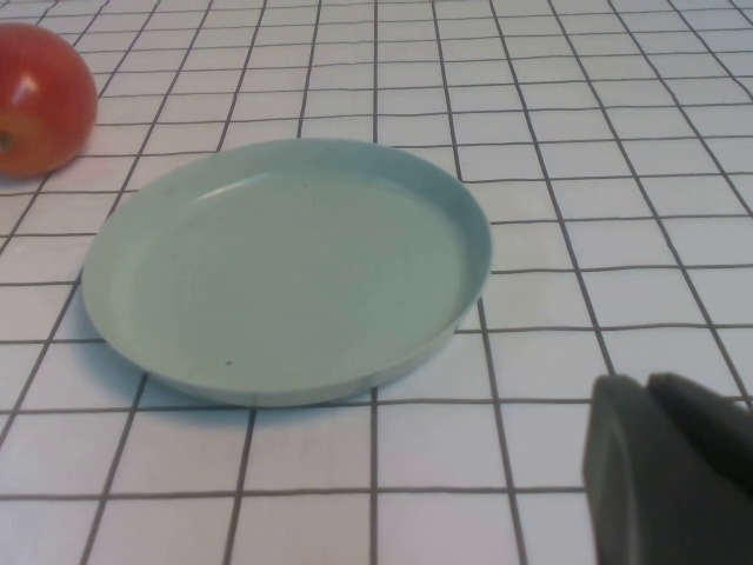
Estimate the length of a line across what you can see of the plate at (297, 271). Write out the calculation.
True span ~ 18.6 cm
Edges: (82, 288), (489, 257)
Span in pixels = sqrt((489 - 82)**2 + (288 - 257)**2) = 408 px
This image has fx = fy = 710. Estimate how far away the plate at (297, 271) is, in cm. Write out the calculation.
Depth = focal length * true span / span in pixels = 710 * 18.6 / 408 = 32.4 cm
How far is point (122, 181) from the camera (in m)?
0.439
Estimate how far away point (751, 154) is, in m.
0.424
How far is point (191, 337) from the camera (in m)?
0.319
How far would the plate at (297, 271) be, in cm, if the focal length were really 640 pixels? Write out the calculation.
Depth = focal length * true span / span in pixels = 640 * 18.6 / 408 = 29.2 cm
